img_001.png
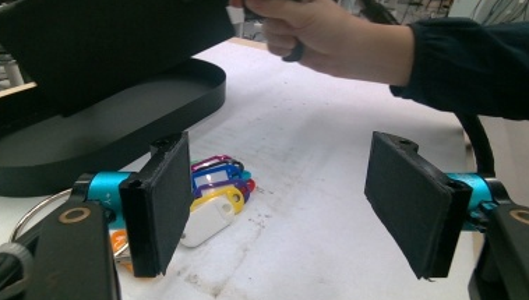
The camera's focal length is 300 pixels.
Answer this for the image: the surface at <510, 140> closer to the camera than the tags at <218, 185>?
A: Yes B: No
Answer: B: No
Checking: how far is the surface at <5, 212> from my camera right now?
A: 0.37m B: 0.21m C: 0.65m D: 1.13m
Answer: B: 0.21m
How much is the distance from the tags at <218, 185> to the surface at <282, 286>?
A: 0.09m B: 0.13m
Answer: A: 0.09m
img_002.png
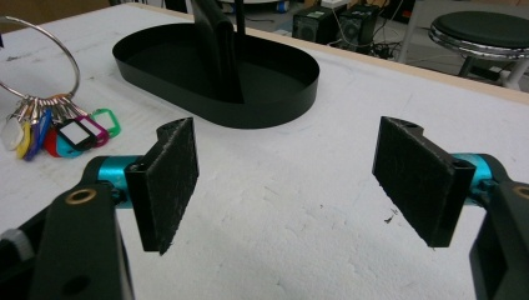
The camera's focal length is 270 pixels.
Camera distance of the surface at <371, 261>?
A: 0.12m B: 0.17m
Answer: B: 0.17m
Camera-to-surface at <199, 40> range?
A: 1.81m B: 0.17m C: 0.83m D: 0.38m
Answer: D: 0.38m
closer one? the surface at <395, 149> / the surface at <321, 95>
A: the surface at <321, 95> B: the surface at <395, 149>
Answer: B: the surface at <395, 149>
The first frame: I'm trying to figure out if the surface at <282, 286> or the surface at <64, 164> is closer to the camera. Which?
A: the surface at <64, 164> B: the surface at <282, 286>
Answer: B: the surface at <282, 286>
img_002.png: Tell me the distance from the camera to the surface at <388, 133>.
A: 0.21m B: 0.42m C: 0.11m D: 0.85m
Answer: C: 0.11m
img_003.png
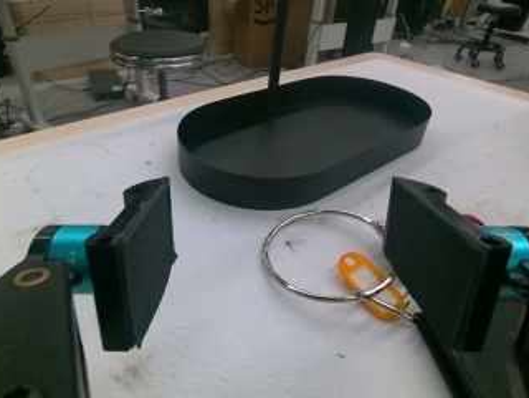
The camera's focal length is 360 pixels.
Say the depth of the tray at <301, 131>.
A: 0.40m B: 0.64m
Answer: A: 0.40m
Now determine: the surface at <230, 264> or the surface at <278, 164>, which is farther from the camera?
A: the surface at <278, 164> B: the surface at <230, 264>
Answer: A: the surface at <278, 164>
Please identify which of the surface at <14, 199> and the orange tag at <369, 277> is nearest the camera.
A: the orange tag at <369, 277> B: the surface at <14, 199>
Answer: A: the orange tag at <369, 277>
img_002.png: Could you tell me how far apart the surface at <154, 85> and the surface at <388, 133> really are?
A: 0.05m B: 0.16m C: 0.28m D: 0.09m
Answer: C: 0.28m
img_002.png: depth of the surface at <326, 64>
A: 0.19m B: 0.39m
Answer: B: 0.39m
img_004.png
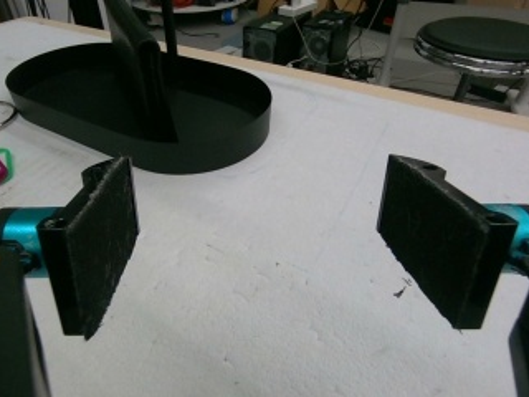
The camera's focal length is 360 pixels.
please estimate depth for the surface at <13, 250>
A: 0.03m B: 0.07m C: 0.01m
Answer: B: 0.07m
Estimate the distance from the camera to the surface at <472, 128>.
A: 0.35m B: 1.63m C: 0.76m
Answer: A: 0.35m
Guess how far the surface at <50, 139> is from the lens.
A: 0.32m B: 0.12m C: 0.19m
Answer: A: 0.32m
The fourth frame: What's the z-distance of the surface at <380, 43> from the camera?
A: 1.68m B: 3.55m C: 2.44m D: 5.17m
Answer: C: 2.44m
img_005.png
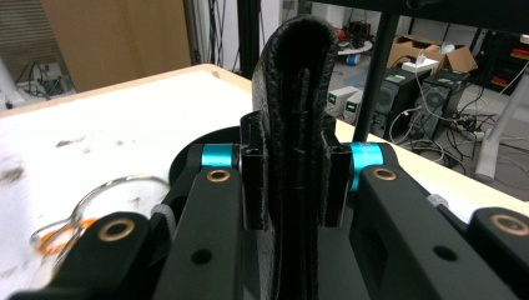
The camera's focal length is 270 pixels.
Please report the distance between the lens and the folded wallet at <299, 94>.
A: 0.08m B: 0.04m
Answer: A: 0.08m
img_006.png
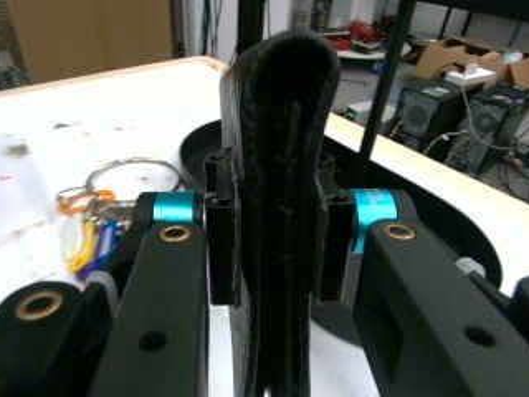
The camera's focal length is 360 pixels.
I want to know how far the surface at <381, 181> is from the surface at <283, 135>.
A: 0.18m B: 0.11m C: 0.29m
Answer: C: 0.29m
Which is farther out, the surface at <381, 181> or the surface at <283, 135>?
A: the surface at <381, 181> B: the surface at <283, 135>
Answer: A: the surface at <381, 181>
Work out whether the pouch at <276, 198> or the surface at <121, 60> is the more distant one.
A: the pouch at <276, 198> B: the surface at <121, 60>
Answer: B: the surface at <121, 60>
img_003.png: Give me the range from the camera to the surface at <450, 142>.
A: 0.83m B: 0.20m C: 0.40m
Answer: C: 0.40m
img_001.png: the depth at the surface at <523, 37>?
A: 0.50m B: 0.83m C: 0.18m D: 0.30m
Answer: D: 0.30m
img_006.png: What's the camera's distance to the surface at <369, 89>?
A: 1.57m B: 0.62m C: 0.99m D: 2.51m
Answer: D: 2.51m
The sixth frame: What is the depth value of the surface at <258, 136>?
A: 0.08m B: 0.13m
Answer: A: 0.08m
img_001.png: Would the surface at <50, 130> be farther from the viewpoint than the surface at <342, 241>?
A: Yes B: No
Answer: A: Yes
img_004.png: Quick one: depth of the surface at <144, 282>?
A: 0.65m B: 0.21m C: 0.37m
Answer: B: 0.21m
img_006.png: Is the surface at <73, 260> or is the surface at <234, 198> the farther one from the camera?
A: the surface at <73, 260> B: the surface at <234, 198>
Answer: A: the surface at <73, 260>
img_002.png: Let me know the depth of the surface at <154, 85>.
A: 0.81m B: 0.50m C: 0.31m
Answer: C: 0.31m
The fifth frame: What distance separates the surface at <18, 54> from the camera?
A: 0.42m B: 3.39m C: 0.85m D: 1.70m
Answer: D: 1.70m
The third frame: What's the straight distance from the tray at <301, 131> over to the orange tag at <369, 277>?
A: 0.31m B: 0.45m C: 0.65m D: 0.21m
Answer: D: 0.21m
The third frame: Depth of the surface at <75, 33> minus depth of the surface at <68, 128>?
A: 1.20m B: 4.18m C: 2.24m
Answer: A: 1.20m
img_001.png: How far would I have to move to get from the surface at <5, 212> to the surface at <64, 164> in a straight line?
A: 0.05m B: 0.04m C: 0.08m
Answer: A: 0.05m
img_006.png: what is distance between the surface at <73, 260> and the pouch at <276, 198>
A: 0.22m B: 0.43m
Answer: A: 0.22m
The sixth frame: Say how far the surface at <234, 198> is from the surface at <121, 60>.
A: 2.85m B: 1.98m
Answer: B: 1.98m
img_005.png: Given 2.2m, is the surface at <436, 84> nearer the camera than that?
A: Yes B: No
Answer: A: Yes
